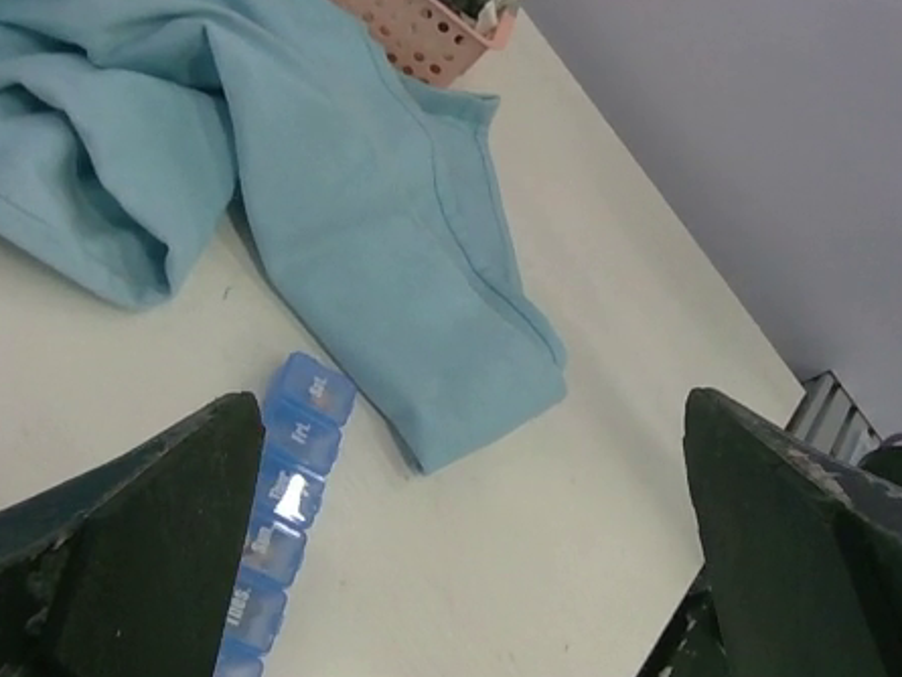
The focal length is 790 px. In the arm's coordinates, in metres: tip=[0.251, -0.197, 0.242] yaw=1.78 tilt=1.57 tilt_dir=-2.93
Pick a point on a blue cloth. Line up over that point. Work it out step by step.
Blue cloth: pixel (69, 49)
Where the gripper would land: (109, 672)
Gap right in the picture ≈ -0.107 m
Gap up in the picture ≈ 0.275 m
Picture right, in the arm's axes = (cos(yaw), sin(yaw)) = (cos(1.78), sin(1.78)) = (-0.208, 0.978)
Picture up, in the arm's axes = (-sin(yaw), cos(yaw)) = (-0.978, -0.208)
Move = gap right × picture right + gap up × picture up = -0.107 × (-0.208, 0.978) + 0.275 × (-0.978, -0.208) = (-0.247, -0.162) m
Target = tip + move = (0.251, -0.197) + (-0.247, -0.162) = (0.004, -0.359) m
Length of the move = √((-0.247)² + (-0.162)²) = 0.295 m
Lined up before the move (within 0.02 m)? 0.295 ≥ 0.02, so no
